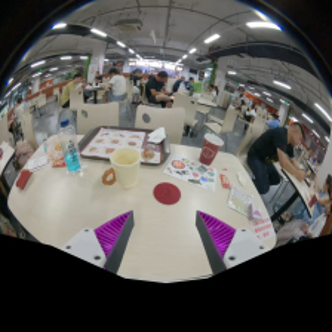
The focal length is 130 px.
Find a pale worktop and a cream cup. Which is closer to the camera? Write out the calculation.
Pale worktop: pixel (163, 252), depth ≈ 26.4 cm
Cream cup: pixel (125, 166), depth ≈ 33.0 cm
Depths: 26.4 < 33.0
Closer to the camera: pale worktop
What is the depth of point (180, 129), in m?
0.894
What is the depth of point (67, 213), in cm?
27.0
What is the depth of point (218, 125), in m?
2.135
